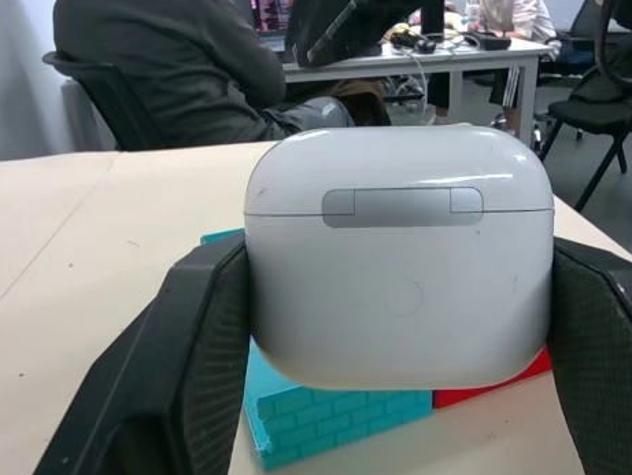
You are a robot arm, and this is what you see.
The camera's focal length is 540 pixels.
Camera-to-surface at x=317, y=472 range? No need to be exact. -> 23 cm
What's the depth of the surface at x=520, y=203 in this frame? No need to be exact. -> 8 cm
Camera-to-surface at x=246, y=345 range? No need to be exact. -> 9 cm
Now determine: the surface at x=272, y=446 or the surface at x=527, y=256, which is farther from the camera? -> the surface at x=272, y=446
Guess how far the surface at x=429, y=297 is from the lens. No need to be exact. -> 9 cm
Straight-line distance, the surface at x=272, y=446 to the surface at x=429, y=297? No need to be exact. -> 16 cm
